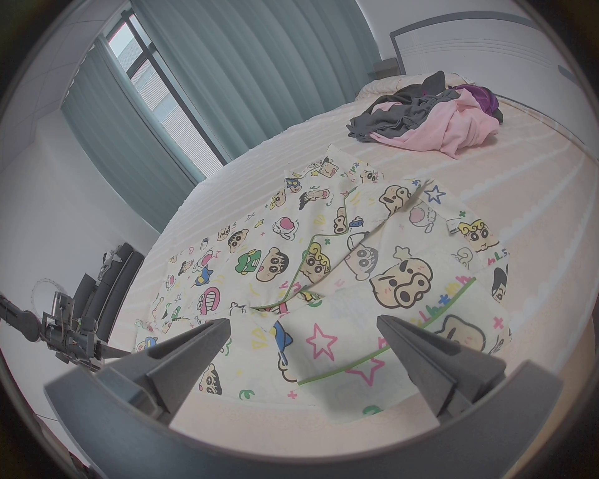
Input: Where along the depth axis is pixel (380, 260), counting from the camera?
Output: 0.158 m
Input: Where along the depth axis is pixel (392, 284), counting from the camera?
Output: 0.111 m
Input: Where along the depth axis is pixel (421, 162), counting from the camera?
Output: 0.226 m
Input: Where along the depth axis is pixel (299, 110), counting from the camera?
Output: 1.188 m
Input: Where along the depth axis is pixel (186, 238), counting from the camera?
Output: 0.488 m
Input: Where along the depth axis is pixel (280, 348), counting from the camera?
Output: 0.116 m
